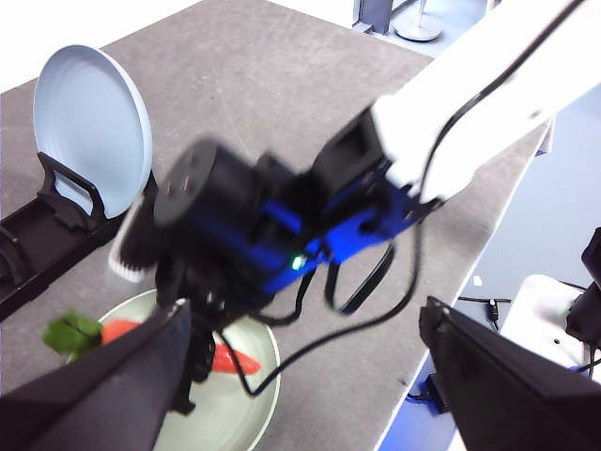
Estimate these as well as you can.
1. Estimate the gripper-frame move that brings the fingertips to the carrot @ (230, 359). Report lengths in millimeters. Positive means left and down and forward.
70, 180, 210
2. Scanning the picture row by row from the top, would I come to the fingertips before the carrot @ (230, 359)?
yes
